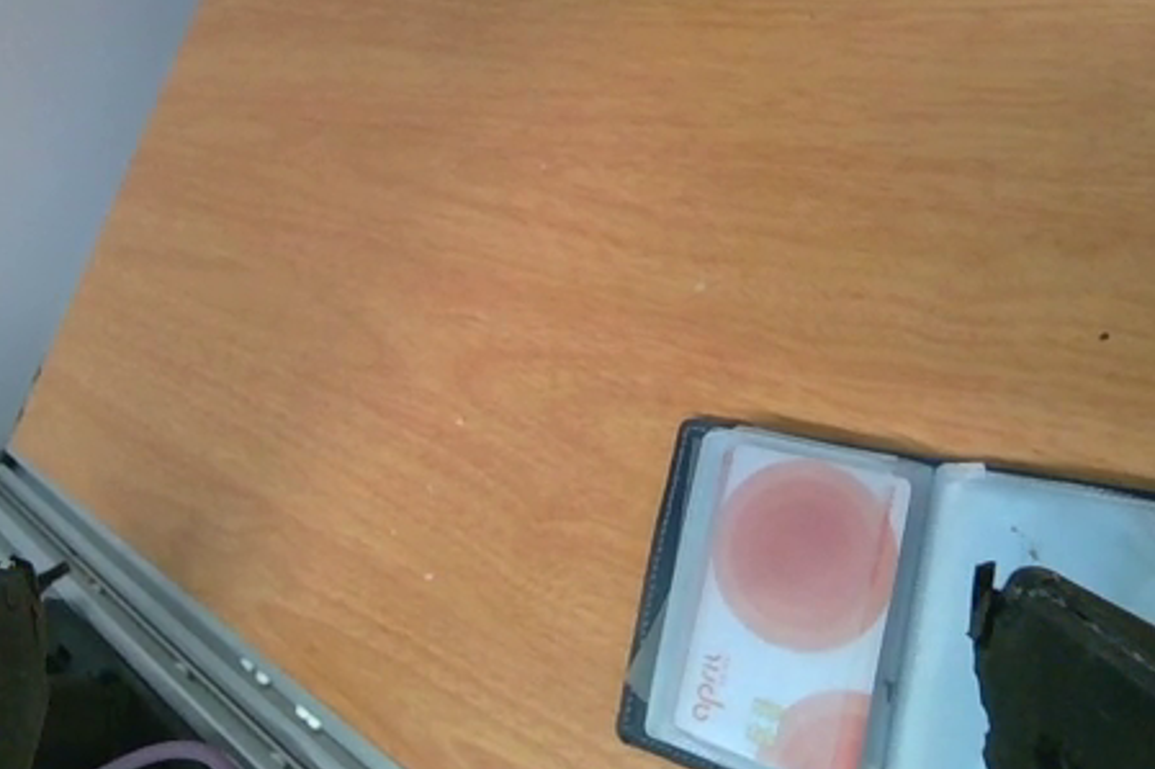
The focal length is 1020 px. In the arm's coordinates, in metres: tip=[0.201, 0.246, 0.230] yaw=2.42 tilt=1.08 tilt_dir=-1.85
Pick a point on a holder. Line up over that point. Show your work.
Holder: at (1086, 518)
Where the gripper would land: (1059, 721)
Offset right in the image: about 0.019 m
Offset up in the image: about 0.045 m
Image right, in the arm's axes = (cos(yaw), sin(yaw)) = (cos(2.42), sin(2.42)) = (-0.751, 0.661)
Image up, in the arm's axes = (-sin(yaw), cos(yaw)) = (-0.661, -0.751)
Move = offset right * image right + offset up * image up = 0.019 * (-0.751, 0.661) + 0.045 * (-0.661, -0.751) = (-0.044, -0.021) m
Target = tip + move = (0.201, 0.246) + (-0.044, -0.021) = (0.157, 0.225) m
Length of the move = sqrt((-0.044)^2 + (-0.021)^2) = 0.049 m
Lined up before moving (within 0.02 m)? 0.049 >= 0.02, so no
